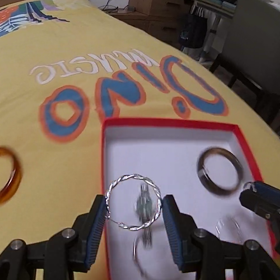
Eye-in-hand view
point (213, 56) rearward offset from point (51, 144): 1.381 m.
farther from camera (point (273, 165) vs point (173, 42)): Point (173, 42).
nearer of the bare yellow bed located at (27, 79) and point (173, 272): Point (173, 272).
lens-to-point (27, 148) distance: 0.201 m.
